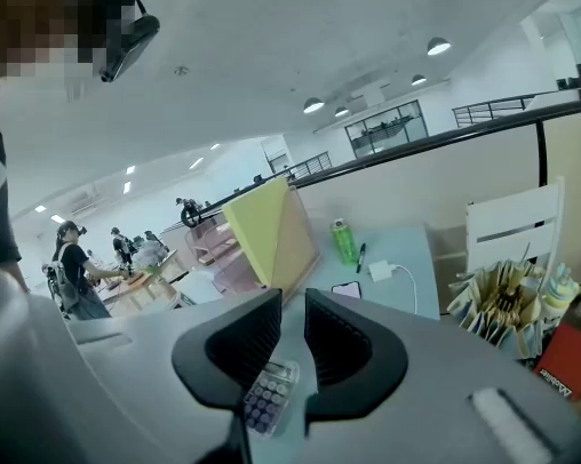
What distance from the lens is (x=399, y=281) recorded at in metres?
0.396

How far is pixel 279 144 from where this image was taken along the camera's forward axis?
17.104ft

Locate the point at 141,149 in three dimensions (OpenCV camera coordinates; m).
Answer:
(-2.560, -1.307, 2.147)

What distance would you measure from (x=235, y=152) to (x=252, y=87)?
9.003 ft

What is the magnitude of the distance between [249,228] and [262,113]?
4.570 m

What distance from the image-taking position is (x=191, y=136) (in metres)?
2.746

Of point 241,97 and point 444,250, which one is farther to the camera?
point 241,97

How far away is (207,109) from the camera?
107.03 inches

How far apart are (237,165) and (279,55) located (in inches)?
153.09

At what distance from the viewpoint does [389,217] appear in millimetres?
628

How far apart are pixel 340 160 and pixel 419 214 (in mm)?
7041

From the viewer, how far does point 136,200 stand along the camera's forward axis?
4.671 metres

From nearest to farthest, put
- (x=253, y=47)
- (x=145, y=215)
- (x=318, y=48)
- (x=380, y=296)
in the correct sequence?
1. (x=380, y=296)
2. (x=253, y=47)
3. (x=318, y=48)
4. (x=145, y=215)

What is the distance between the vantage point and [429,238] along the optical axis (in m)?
0.580

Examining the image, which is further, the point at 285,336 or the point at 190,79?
the point at 190,79

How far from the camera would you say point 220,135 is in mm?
3196

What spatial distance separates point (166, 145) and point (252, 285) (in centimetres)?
332.4

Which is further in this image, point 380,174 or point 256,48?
point 256,48

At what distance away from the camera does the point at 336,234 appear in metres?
0.497

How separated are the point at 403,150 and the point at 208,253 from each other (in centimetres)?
78.2

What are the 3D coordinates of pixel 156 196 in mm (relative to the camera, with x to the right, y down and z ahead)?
(-4817, -1135, 5133)

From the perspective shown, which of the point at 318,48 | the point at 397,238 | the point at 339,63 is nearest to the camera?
the point at 397,238

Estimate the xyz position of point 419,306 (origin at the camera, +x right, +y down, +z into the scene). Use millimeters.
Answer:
(273, 170, 313)
